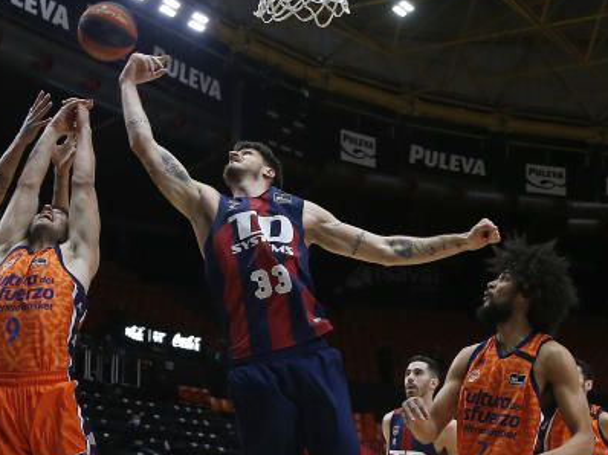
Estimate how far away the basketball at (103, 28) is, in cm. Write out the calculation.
Endpoints: (106, 1), (106, 62)
Physical span ~ 29.8 cm
Span in the image = 62 - 1 = 61 px
Focal length ~ 1230 px
Depth = focal length * physical span / span in the image = 1230 * 29.8 / 61 = 600.9 cm
